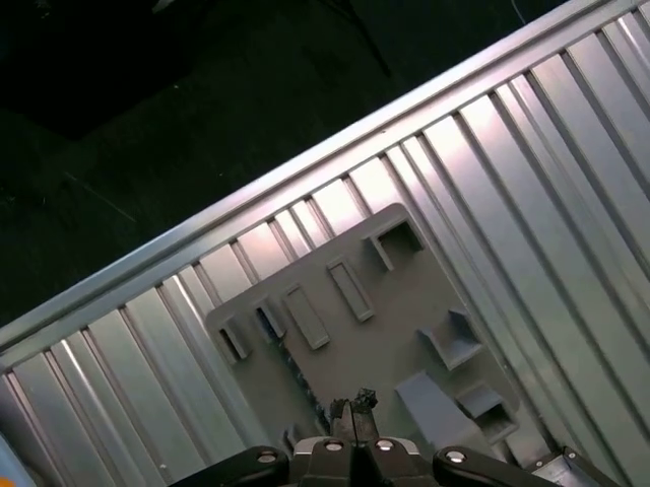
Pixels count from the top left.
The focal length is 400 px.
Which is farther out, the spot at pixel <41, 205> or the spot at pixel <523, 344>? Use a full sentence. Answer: When the spot at pixel <41, 205> and the spot at pixel <523, 344> are compared by camera distance, the farther is the spot at pixel <41, 205>.
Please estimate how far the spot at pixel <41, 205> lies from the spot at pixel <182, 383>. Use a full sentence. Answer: distance from the spot at pixel <41, 205> to the spot at pixel <182, 383> is roughly 1129 millimeters
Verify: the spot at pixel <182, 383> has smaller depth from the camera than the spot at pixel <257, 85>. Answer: Yes
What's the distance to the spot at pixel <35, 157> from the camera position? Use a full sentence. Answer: The spot at pixel <35, 157> lies at roughly 1200 millimeters from the camera.
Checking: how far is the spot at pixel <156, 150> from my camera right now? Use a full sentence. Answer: From the viewpoint of this photo, the spot at pixel <156, 150> is 1206 millimeters away.
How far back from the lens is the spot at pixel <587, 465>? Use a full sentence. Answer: The spot at pixel <587, 465> is at a depth of 331 millimeters.
